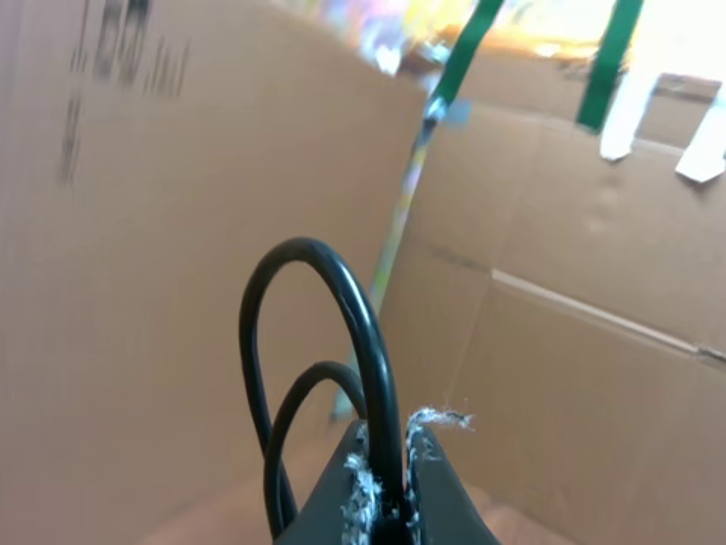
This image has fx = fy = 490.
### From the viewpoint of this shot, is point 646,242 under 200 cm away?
yes

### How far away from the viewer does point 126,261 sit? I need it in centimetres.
About 54.2 cm from the camera.

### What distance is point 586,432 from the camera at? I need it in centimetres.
Approximately 88.4 cm.

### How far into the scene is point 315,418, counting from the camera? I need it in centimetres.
Looks like 107.1 cm.

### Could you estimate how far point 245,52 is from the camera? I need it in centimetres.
56.4 cm, roughly.

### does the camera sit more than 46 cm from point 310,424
yes

